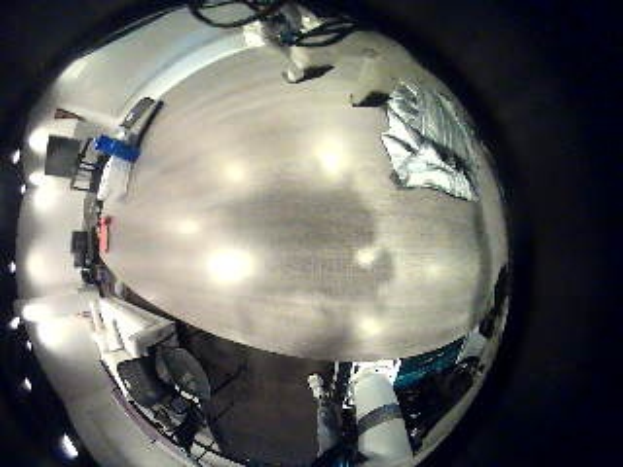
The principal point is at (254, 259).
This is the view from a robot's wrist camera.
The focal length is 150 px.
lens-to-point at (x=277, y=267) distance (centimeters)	23
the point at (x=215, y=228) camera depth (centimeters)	27
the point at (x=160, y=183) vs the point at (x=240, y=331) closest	point at (x=240, y=331)
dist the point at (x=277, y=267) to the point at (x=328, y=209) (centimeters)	12
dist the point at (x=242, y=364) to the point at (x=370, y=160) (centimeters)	155
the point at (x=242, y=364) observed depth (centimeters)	117
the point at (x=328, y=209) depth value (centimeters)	20
